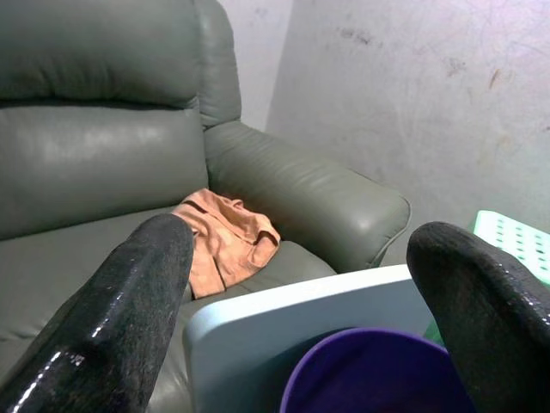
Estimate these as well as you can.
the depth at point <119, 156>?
Approx. 0.78 m.

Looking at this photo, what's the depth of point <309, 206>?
Approx. 0.80 m.

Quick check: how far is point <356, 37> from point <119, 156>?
Approx. 0.83 m.

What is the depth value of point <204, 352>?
Approx. 0.32 m.

